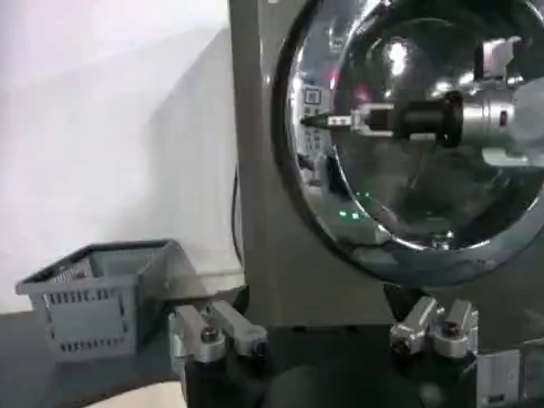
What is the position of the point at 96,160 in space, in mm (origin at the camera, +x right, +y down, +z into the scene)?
(-487, -122, 1071)

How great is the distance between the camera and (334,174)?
1.770ft

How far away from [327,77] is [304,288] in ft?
1.067

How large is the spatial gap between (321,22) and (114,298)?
0.691 metres

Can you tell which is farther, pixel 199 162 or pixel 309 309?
pixel 199 162

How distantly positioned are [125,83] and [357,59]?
732 mm

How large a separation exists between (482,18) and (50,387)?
1.034 m

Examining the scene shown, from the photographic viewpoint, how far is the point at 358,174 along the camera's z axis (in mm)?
588

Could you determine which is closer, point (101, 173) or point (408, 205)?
point (408, 205)

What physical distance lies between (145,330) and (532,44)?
0.976m

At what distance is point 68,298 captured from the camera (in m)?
0.816

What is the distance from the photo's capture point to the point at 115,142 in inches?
42.04

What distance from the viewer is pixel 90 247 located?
3.568ft

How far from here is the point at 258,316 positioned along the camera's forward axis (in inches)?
22.87

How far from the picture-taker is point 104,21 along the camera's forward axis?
1.033 metres

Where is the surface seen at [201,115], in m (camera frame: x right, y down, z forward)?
(-0.200, -0.252, 1.073)

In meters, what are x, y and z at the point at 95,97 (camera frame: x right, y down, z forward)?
(-0.481, -0.294, 1.052)

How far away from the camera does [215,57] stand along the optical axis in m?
1.057

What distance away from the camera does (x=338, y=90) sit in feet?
1.813

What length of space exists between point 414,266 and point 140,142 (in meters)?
0.834
